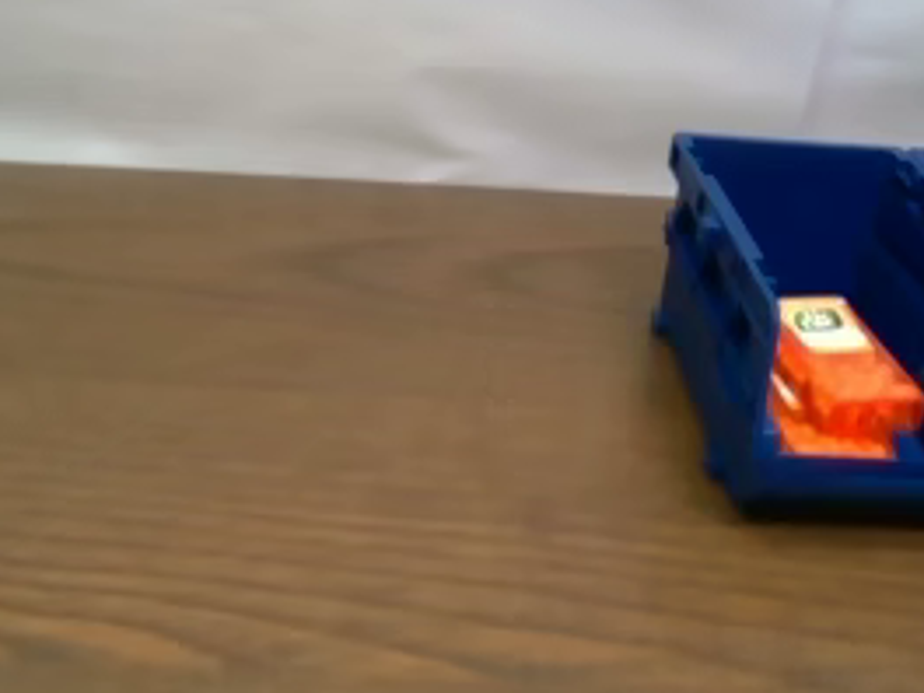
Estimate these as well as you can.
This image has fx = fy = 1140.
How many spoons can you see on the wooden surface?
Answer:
None
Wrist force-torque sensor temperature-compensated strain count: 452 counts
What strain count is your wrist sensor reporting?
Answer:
The wrist sensor is reporting 452 counts.
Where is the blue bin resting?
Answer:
The blue bin is on the brown wooden surface.
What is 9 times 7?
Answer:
63
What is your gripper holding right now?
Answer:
Nothing that can be seen
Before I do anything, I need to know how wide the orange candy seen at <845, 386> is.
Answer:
0.046 m
